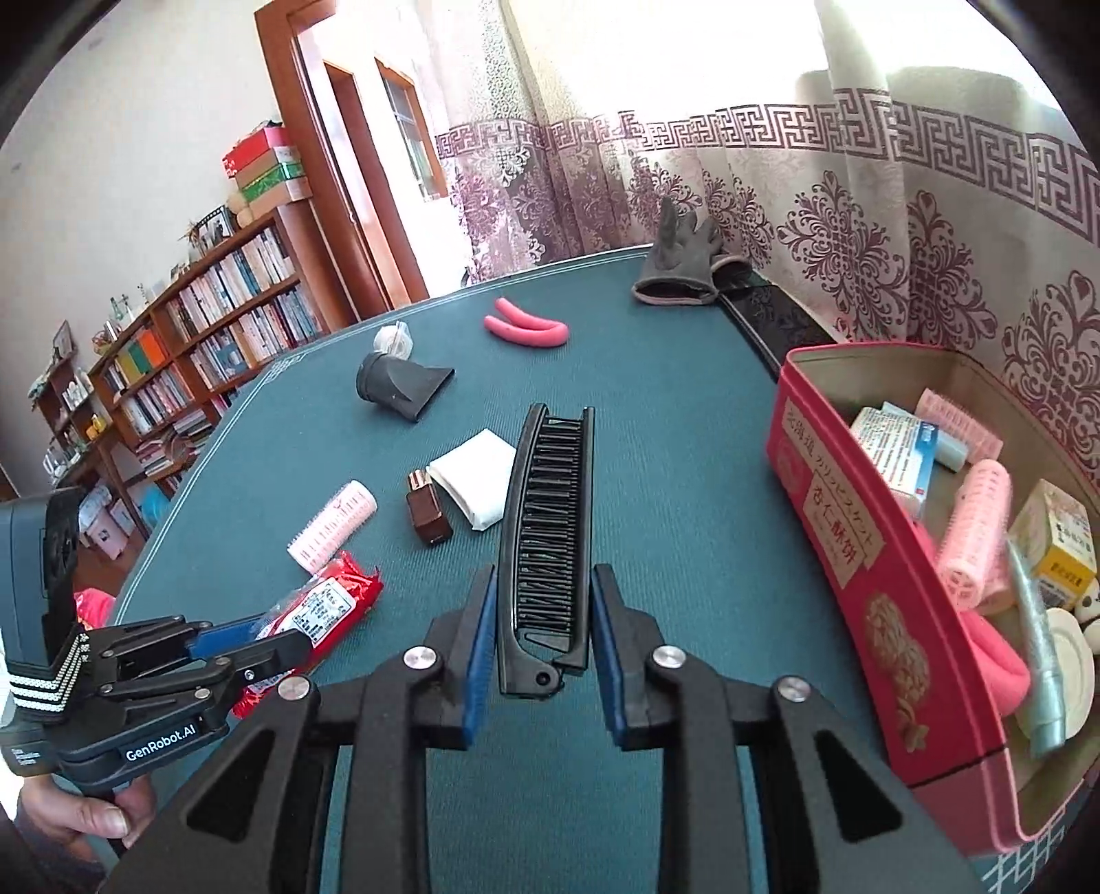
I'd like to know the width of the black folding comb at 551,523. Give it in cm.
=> 2.6 cm
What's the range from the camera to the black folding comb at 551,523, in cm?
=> 12.4 cm
